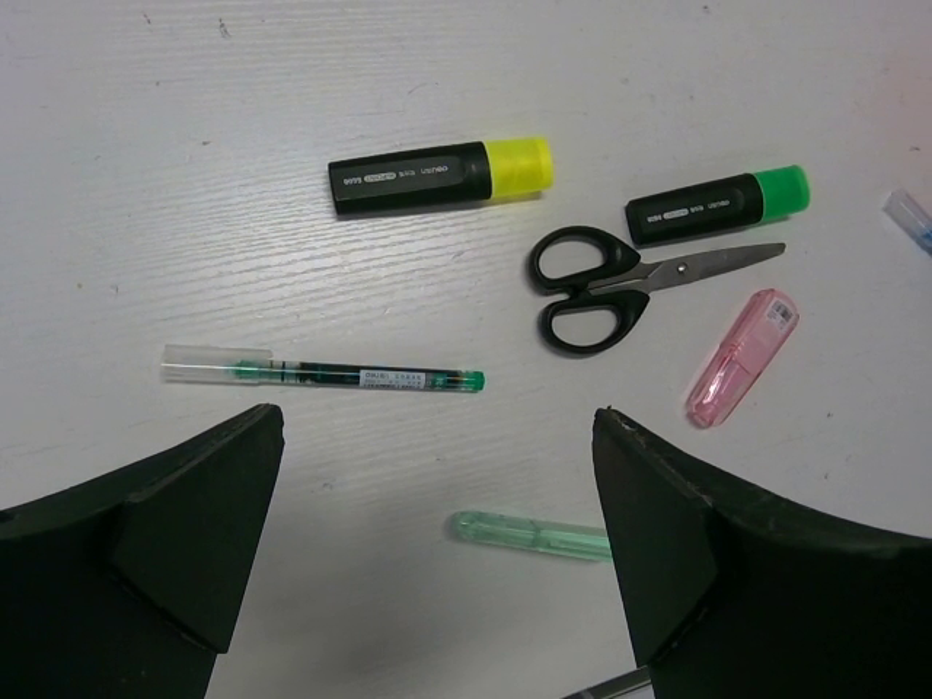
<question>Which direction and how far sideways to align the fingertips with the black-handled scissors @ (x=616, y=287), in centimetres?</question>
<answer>right by 8.7 cm</answer>
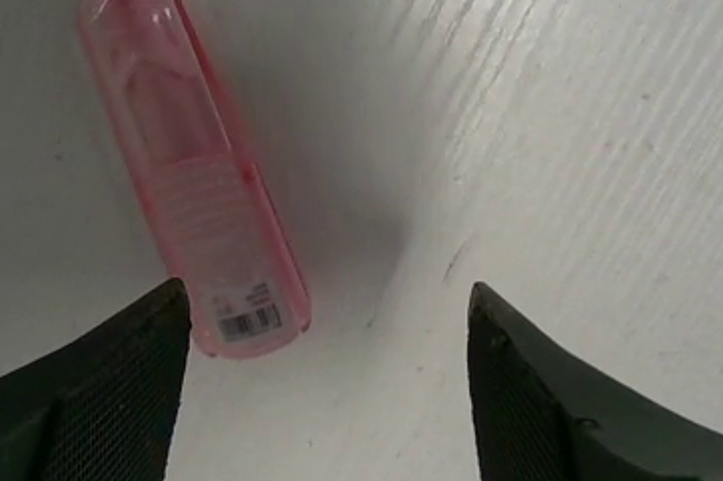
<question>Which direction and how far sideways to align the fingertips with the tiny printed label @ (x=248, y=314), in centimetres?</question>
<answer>left by 1.7 cm</answer>
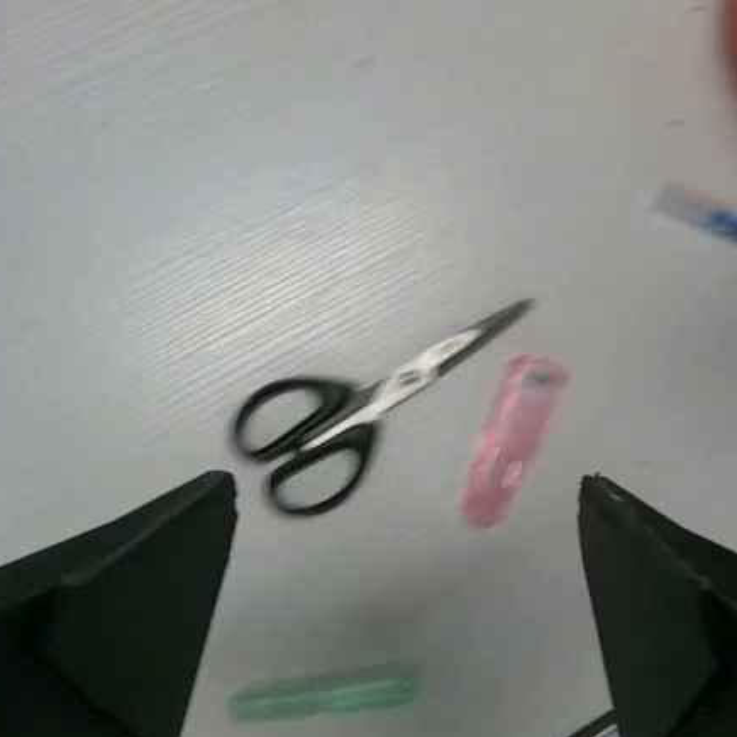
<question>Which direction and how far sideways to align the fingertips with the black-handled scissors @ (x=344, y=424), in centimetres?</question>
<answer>left by 3.5 cm</answer>
